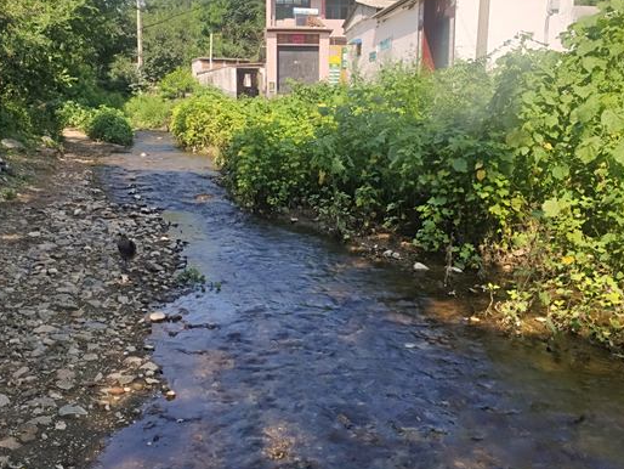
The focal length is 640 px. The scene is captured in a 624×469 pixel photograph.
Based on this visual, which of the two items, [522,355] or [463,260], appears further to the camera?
[463,260]

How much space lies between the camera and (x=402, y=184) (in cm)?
820

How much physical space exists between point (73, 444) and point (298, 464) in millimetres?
1327

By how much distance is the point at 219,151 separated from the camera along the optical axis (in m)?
17.3

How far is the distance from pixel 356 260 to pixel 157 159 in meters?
11.6

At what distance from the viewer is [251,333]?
5.74 m

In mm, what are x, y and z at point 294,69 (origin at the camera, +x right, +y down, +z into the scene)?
(-1099, -10246, 39139)

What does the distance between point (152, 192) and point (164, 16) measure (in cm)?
5037

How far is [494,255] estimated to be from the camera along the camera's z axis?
732cm

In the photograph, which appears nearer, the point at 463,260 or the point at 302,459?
the point at 302,459

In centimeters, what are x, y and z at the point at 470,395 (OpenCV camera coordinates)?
(115, 116, 472)

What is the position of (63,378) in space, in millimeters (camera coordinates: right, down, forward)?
(-1740, 1005, 4472)

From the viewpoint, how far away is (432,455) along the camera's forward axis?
12.9 ft

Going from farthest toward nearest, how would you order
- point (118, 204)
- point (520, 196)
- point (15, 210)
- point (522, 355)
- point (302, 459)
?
point (118, 204), point (15, 210), point (520, 196), point (522, 355), point (302, 459)

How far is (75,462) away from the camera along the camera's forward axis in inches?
143

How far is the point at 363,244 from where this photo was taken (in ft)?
28.6

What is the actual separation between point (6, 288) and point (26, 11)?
10871mm

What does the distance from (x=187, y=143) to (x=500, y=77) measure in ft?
50.0

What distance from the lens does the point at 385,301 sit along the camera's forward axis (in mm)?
6631

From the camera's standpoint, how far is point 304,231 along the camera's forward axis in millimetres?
9643

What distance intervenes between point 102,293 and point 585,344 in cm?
449

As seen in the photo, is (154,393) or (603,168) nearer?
(154,393)

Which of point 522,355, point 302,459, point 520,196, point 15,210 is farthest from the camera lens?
point 15,210
